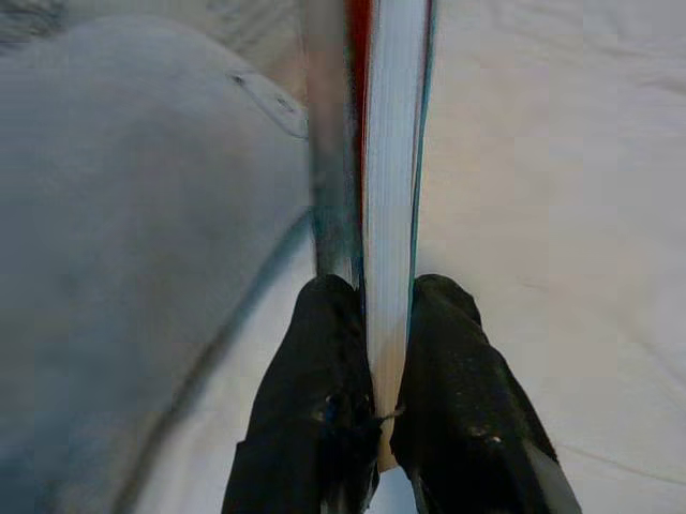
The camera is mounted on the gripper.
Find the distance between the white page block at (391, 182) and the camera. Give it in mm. Its depth is about 72mm.
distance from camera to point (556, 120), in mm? 467mm, roughly.
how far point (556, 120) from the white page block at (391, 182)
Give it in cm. Just about 47.2cm.
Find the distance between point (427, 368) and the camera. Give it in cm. Somewhere near 6.7cm.
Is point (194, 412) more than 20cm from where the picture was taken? yes
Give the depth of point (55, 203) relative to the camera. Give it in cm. The depth is 24.6cm.
